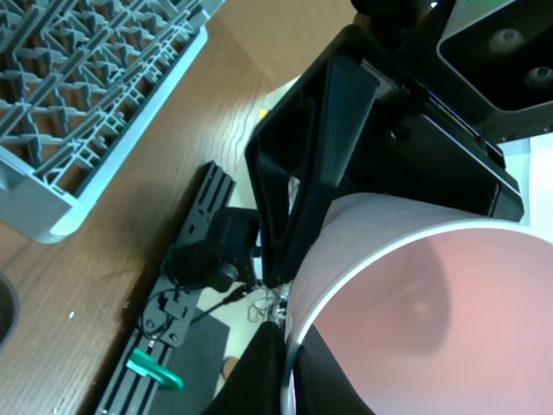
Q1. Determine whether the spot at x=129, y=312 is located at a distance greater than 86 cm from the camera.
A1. No.

